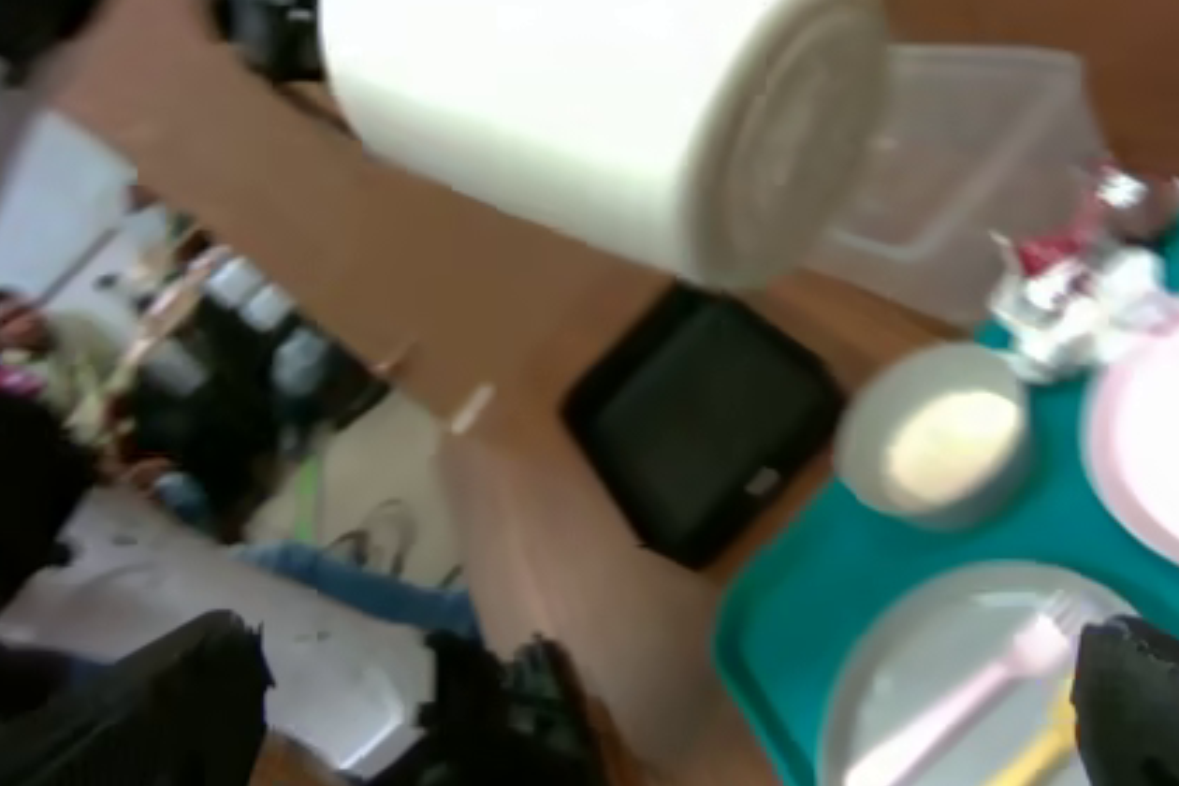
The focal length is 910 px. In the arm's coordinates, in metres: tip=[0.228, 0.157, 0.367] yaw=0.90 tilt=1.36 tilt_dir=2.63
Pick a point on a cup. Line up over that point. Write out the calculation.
Cup: pixel (593, 49)
Going straight down, the gripper lands: below the image
Error right in the image ~ 0.010 m
Error up in the image ~ 0.076 m
Image right, in the arm's axes = (cos(yaw), sin(yaw)) = (cos(0.90), sin(0.90)) = (0.622, 0.783)
Image up, in the arm's axes = (-sin(yaw), cos(yaw)) = (-0.783, 0.622)
Move = error right * image right + error up * image up = 0.010 * (0.622, 0.783) + 0.076 * (-0.783, 0.622) = (-0.053, 0.055) m
Target = tip + move = (0.228, 0.157) + (-0.053, 0.055) = (0.175, 0.212) m
Length of the move = sqrt((-0.053)**2 + 0.055**2) = 0.076 m
Already lined up (within 0.02 m)? 0.076 >= 0.02, so no
